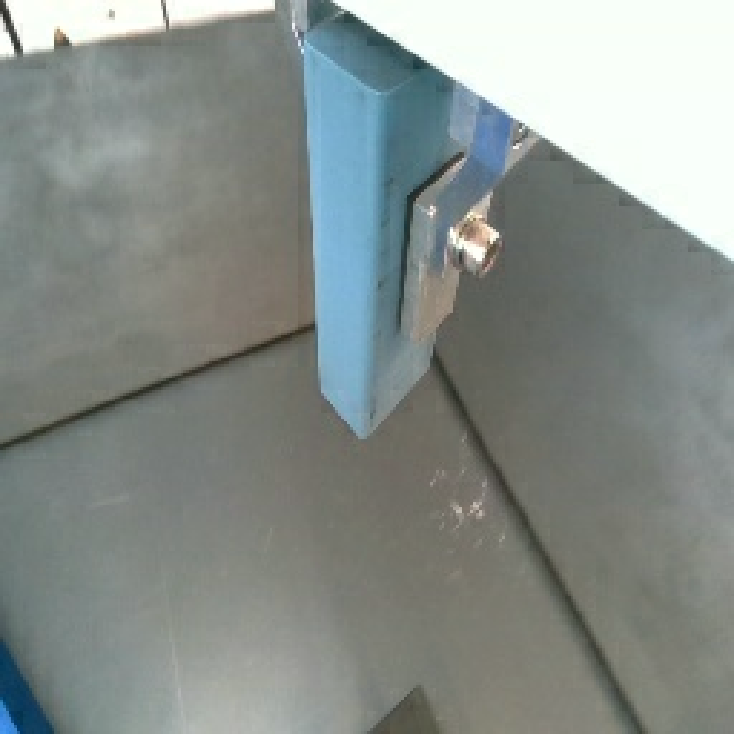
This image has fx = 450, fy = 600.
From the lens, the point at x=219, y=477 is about 0.35 m away.
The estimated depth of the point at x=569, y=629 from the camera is 0.30 m.
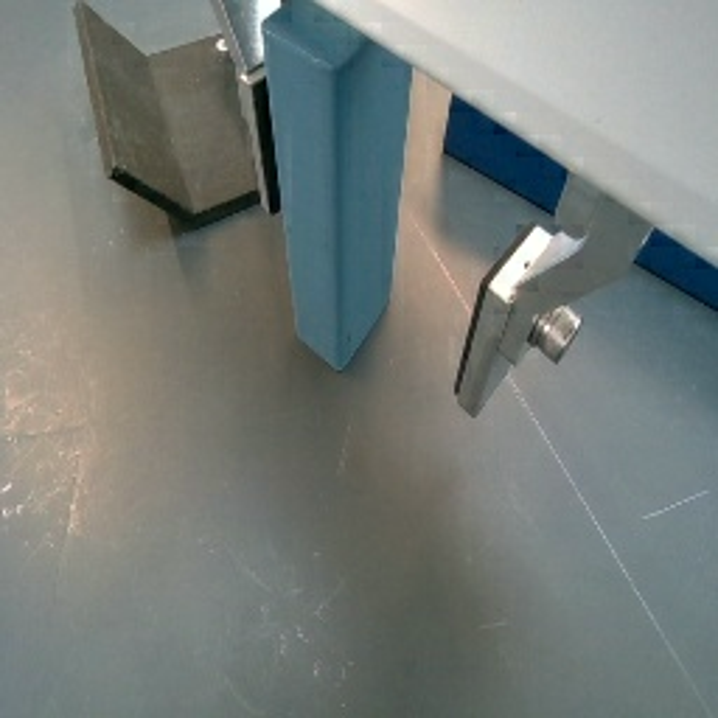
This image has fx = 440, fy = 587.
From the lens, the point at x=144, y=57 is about 0.27 m away.
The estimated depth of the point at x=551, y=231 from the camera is 0.22 m.
